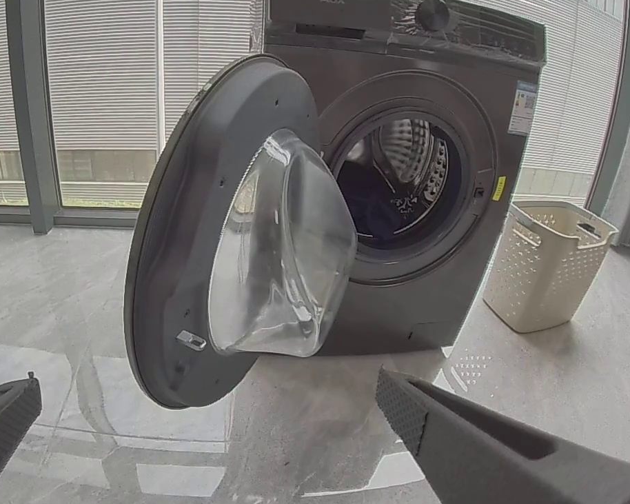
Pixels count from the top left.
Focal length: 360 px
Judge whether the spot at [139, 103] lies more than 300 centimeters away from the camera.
No.

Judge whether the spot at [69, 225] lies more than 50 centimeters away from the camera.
Yes.

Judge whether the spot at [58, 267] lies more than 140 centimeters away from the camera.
No.

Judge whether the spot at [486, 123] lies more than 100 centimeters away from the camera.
No.

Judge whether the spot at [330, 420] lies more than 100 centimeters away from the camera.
No.

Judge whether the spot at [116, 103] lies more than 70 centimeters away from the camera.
Yes.

